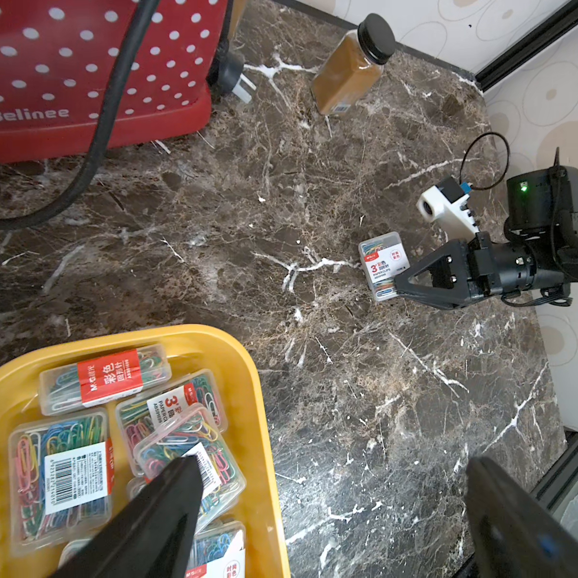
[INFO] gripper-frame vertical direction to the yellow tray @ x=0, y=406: down
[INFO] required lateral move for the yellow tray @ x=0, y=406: left
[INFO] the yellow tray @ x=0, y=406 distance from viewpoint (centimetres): 18
